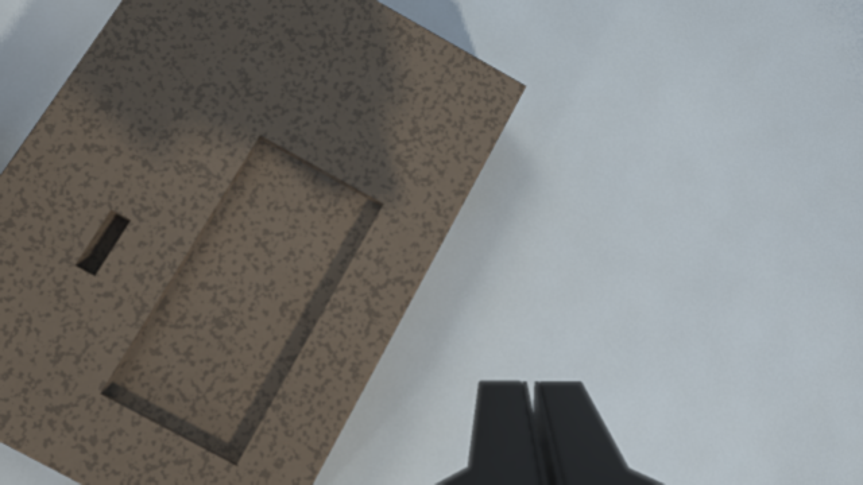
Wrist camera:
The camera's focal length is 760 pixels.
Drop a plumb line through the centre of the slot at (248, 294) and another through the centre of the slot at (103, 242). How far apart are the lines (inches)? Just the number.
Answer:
1.1
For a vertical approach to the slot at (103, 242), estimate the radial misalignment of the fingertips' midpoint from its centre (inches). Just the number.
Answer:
3.0
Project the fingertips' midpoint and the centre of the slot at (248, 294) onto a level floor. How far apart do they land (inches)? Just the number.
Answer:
1.9
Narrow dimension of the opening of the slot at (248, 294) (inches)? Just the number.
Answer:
1.1
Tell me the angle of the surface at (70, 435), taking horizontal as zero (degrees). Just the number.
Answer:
0
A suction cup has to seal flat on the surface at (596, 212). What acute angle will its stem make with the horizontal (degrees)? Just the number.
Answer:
90
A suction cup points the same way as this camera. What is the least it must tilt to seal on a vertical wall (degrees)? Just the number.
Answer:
77
